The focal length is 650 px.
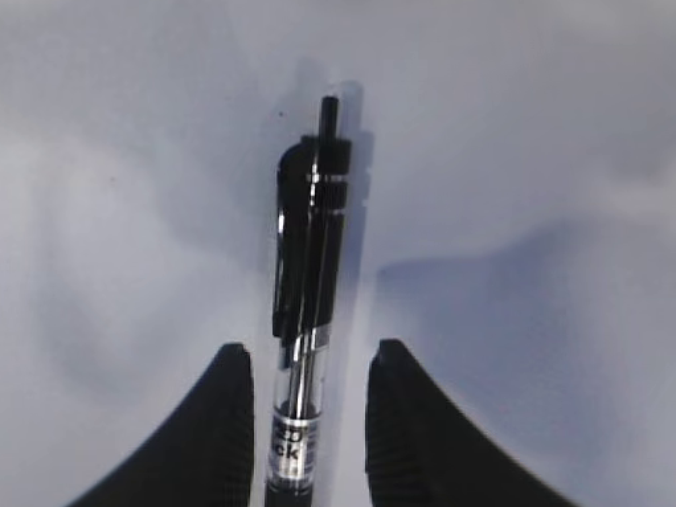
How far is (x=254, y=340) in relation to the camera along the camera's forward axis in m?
0.162

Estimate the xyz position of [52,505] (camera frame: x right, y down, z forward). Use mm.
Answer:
(-80, 70, 182)

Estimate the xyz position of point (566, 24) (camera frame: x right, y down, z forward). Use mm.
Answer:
(48, -48, 138)

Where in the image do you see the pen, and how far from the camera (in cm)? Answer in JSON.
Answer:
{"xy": [308, 328], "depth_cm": 14.7}

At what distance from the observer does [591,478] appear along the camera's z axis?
162mm

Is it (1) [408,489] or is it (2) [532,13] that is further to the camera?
(2) [532,13]

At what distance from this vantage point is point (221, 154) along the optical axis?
15.1 cm

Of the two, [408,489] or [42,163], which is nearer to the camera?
[408,489]

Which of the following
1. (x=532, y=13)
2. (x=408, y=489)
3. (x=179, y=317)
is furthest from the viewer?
(x=179, y=317)

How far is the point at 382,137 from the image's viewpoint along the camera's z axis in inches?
5.74

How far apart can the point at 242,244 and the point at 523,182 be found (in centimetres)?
6.6

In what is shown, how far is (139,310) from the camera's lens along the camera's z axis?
16.3cm

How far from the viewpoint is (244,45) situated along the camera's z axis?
0.473 feet

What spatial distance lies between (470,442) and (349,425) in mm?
83

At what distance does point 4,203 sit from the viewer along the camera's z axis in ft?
0.525

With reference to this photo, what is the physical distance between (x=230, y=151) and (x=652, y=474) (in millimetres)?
125

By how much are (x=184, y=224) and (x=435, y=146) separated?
0.062m

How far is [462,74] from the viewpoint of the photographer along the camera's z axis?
14.1 cm
